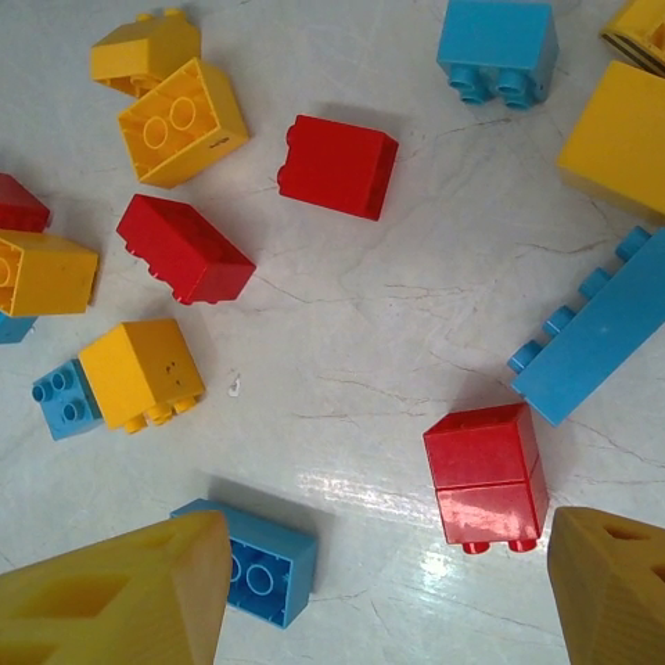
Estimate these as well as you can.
To crop away whatever lies beyond the small red plastic lego brick at (x=337, y=169), on the side opposite the light blue brick at (x=664, y=270), which edge of the image would you trim, right or left?
A) left B) right
A) left
Sorting items by how far they are from the camera, farthest first, does the yellow-orange lego at (x=27, y=273) come after the light blue brick at (x=664, y=270)?
A) no B) yes
A) no
Which way, rightward or leftward in the camera's view, must the yellow-orange lego at (x=27, y=273) be slid to knock into the small red plastic lego brick at (x=337, y=169)?
A) leftward B) rightward
B) rightward
If I drag the yellow-orange lego at (x=27, y=273) straight toward the light blue brick at (x=664, y=270), which way does it move in the image, left or right?
A) right B) left
A) right
